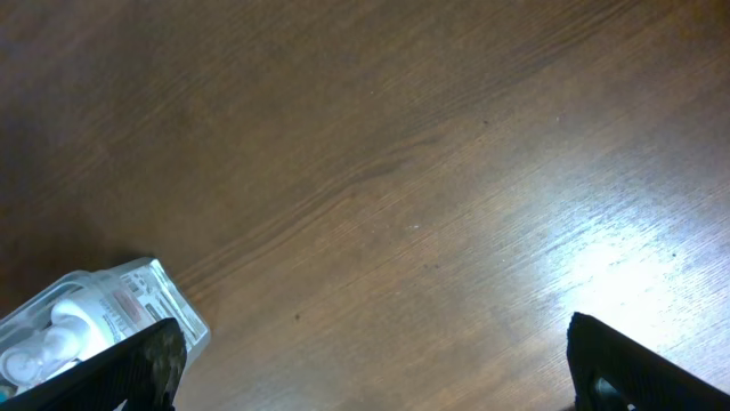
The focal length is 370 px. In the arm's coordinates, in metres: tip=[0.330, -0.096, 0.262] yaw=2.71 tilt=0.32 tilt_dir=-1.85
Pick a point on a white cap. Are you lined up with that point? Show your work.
White cap: at (37, 357)
Where the gripper would land: (376, 207)
Error right in the picture ≈ -0.251 m
Error up in the picture ≈ -0.102 m
Picture right, in the arm's axes = (cos(yaw), sin(yaw)) = (cos(2.71), sin(2.71)) = (-0.908, 0.418)
Picture up, in the arm's axes = (-sin(yaw), cos(yaw)) = (-0.418, -0.908)
Move = error right * picture right + error up * picture up = -0.251 * (-0.908, 0.418) + (-0.102) * (-0.418, -0.908) = (0.271, -0.012) m
Goal = tip + move = (0.330, -0.096) + (0.271, -0.012) = (0.601, -0.108) m
Length of the move = sqrt(0.271^2 + (-0.012)^2) = 0.271 m
Lined up (within 0.02 m)? 0.271 >= 0.02, so no
